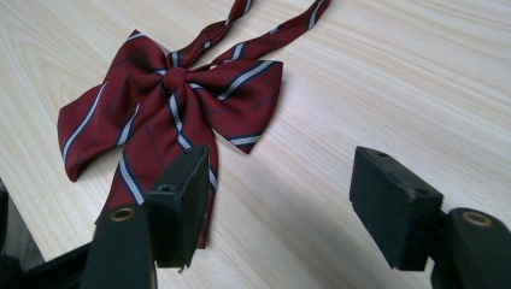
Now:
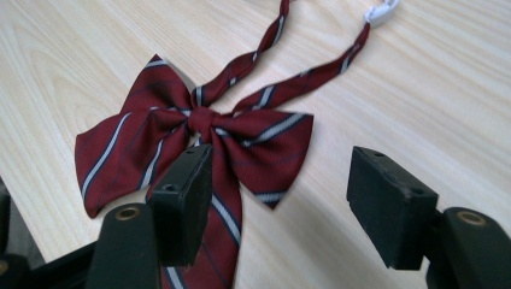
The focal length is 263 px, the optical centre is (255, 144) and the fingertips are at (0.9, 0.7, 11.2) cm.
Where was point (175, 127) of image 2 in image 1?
[152, 88]
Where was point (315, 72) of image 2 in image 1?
[284, 28]
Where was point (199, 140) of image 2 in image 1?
[174, 96]
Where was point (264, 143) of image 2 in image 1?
[236, 92]
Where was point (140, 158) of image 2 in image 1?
[118, 117]
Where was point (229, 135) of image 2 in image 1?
[203, 88]
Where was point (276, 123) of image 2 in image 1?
[246, 71]
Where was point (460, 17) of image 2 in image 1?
out of view
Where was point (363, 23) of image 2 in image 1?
out of view
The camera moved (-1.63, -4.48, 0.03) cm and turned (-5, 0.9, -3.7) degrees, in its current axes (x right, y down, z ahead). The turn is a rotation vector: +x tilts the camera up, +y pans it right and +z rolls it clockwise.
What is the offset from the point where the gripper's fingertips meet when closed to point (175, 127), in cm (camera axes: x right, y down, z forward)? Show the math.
Match in image 1: (152, 88)
Lens distortion: small
Without the rotation = (152, 88) rotated by (5, -0.9, 3.7) degrees = (149, 56)
Disparity in y = 56 − 127 = -71 px
Pixels from centre = 56 − 144 = -88 px
Depth = (focal length × move down − pixels from centre × move ahead) / disparity = (263 × (-4.48) − (-88) × 0.03) / (-71) = (-1178.24 − (-2.64)) / (-71) = -1175.6 / (-71) = 16.6 cm
Right of the camera = (x − centre x) × depth / focal length = (175 − 255) × 16.6 / 263 = -5.0 cm
Down from the camera = (y − centre y) × depth / focal length = (127 − 144) × 16.6 / 263 = -1.1 cm
Offset = (right, down, depth) − fingertips = (-5.0, -1.1, 16.6) − (0.9, 0.7, 11.2) = (-5.9, -1.8, 5.4) cm
Would closing now pinch that exact spot? no
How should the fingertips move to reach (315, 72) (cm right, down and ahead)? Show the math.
Match in image 1: (284, 28)
Lens distortion: small
Without the rotation = (284, 28) rotated by (5, -0.9, 3.7) degrees = (289, 2)
Disparity in y = 2 − 72 = -70 px
Pixels from centre = 2 − 144 = -142 px
Depth = (focal length × move down − pixels from centre × move ahead) / disparity = (263 × (-4.48) − (-142) × 0.03) / (-70) = (-1178.24 − (-4.26)) / (-70) = -1173.98 / (-70) = 16.8 cm
Right of the camera = (x − centre x) × depth / focal length = (315 − 255) × 16.8 / 263 = 3.8 cm
Down from the camera = (y − centre y) × depth / focal length = (72 − 144) × 16.8 / 263 = -4.6 cm
Offset = (right, down, depth) − fingertips = (3.8, -4.6, 16.8) − (0.9, 0.7, 11.2) = (2.9, -5.3, 5.6) cm
Would closing now pinch that exact spot? no
